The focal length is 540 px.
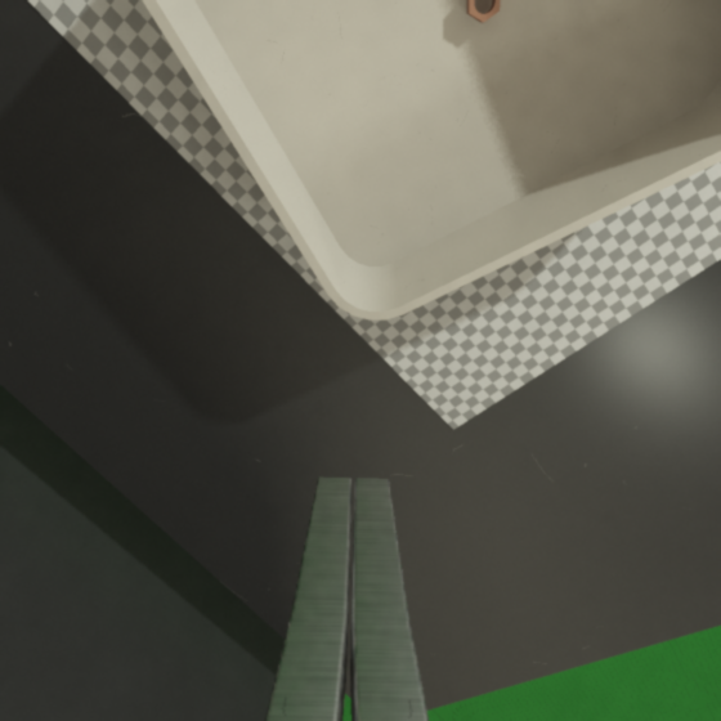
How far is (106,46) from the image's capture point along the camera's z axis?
0.303 meters

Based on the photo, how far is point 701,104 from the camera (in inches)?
12.27

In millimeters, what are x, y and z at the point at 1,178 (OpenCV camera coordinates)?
(-227, -115, 341)

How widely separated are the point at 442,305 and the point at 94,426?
298 millimetres

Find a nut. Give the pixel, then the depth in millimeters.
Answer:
(478, 14), 285 millimeters

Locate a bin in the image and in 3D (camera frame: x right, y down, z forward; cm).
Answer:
(451, 124), at (5.4, -14.0, 32.0)

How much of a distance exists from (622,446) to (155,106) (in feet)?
1.401

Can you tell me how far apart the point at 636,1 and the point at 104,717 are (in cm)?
65.9

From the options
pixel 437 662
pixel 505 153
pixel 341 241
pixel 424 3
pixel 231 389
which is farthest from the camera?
pixel 437 662

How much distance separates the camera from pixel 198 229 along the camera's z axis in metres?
0.358

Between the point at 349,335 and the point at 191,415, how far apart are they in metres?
0.149

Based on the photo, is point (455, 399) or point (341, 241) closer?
point (341, 241)

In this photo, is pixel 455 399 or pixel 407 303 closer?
pixel 407 303

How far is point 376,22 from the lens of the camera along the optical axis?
0.294 metres

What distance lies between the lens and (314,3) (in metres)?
0.289

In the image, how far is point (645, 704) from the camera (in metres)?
1.791

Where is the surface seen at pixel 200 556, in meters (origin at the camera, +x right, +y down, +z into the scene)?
(-0.156, 0.191, 0.525)

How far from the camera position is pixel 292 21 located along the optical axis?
0.294 meters

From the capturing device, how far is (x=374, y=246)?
35.9 cm
